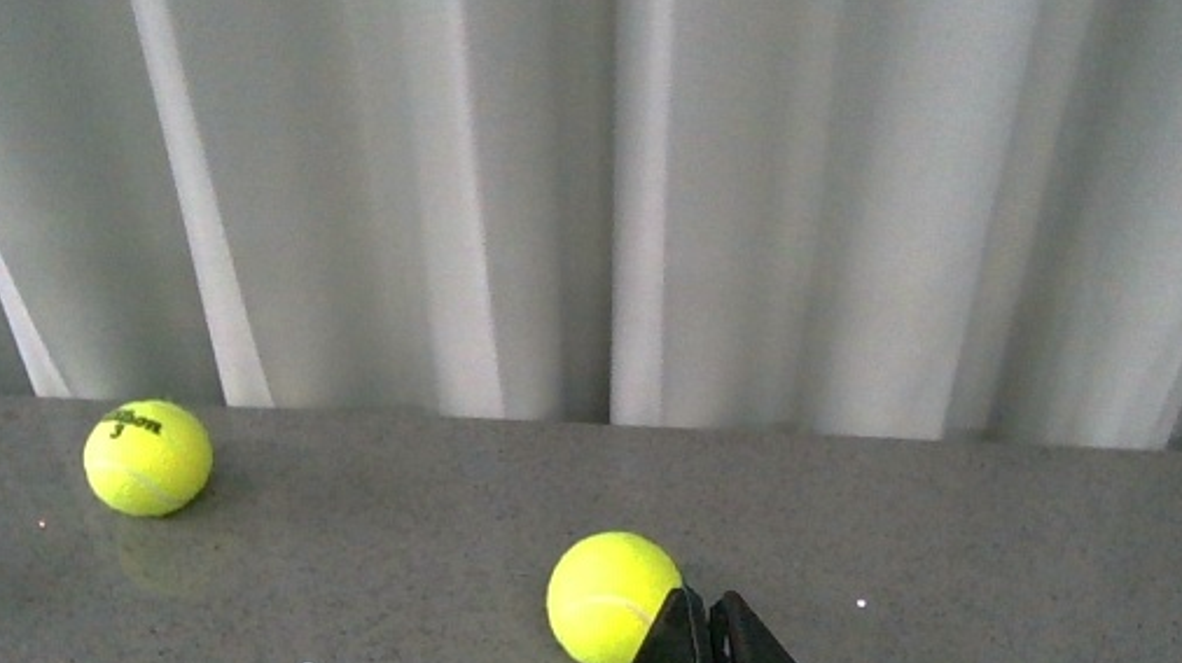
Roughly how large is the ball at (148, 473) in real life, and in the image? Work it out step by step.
True size: about 6.6 cm
Edges: (148, 402), (148, 514)
Apparent size = 514 - 402 = 112 px
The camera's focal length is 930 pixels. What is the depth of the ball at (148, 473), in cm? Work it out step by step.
Depth = focal length * true size / apparent size = 930 * 6.6 / 112 = 54.8 cm
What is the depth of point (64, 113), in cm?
58.1
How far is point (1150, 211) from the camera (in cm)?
56.0
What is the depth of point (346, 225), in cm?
62.3
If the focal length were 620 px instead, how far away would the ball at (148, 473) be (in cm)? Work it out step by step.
Depth = focal length * true size / apparent size = 620 * 6.6 / 112 = 36.5 cm
